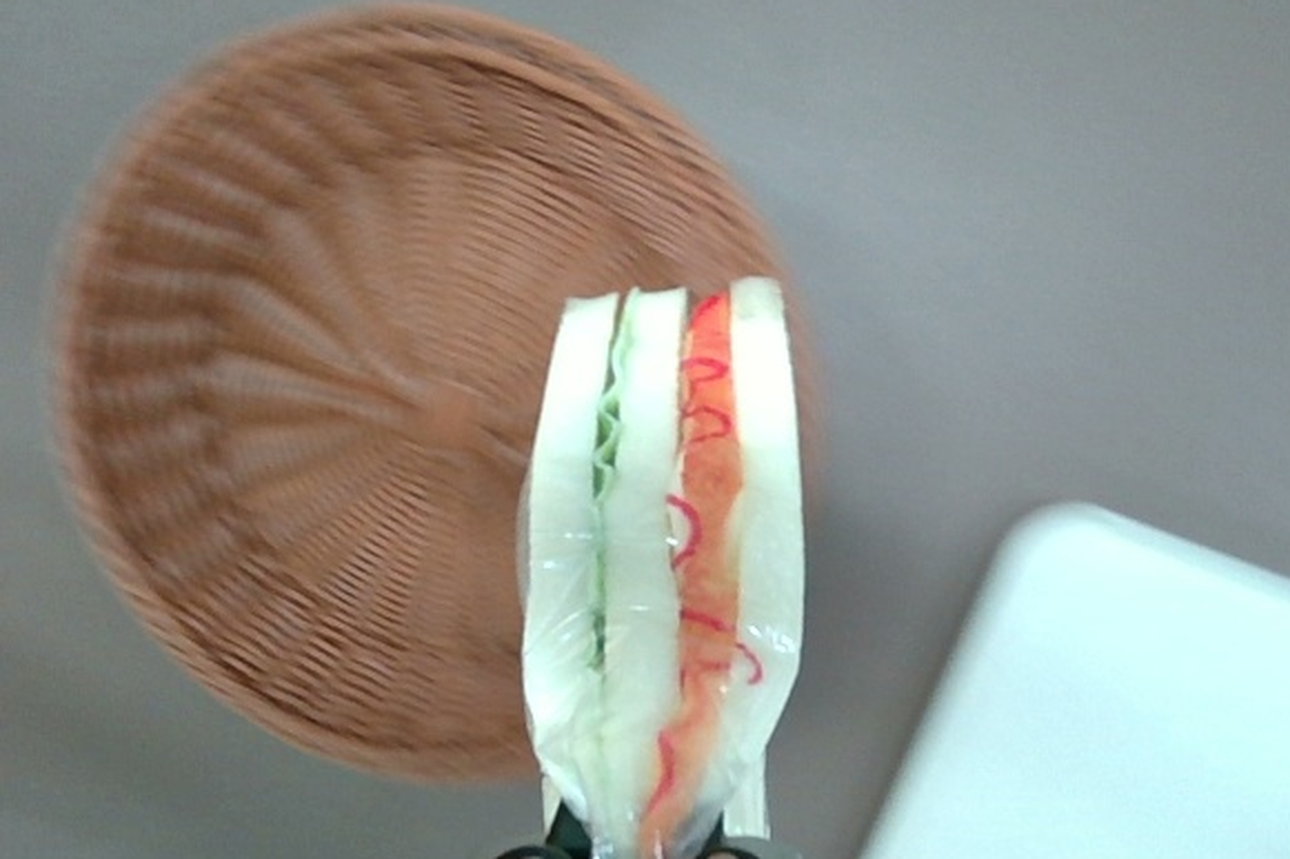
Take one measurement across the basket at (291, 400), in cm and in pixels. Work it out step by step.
Physical span ≈ 28.5 cm
Edge pixels: (209, 690), (537, 34)
Apparent span = √((537 - 209)² + (690 - 34)²) = 733 px
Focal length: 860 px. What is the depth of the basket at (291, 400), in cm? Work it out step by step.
Depth = focal length × physical span / apparent span = 860 × 28.5 / 733 = 33.4 cm
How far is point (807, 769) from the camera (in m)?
0.409
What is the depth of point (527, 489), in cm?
16.6
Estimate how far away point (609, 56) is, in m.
0.348
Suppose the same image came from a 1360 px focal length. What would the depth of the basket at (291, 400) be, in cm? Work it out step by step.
Depth = focal length × physical span / apparent span = 1360 × 28.5 / 733 = 52.9 cm
